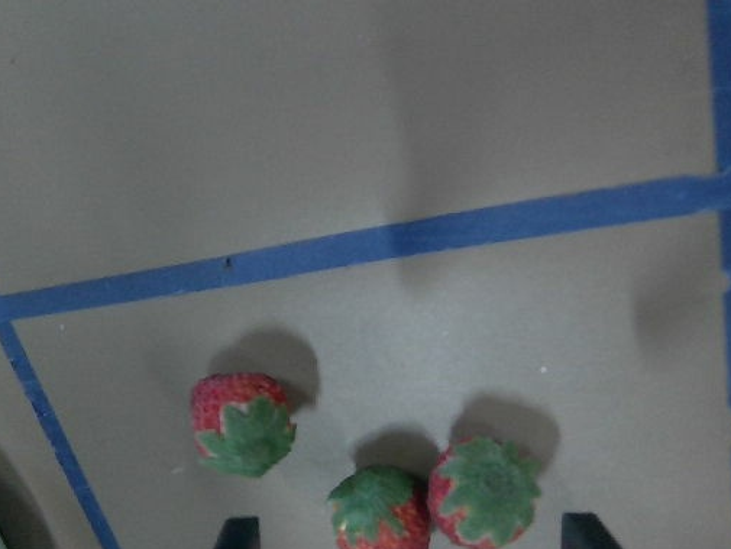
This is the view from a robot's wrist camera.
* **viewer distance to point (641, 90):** 0.154m.
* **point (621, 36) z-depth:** 0.151m.
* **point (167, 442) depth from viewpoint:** 0.240m.
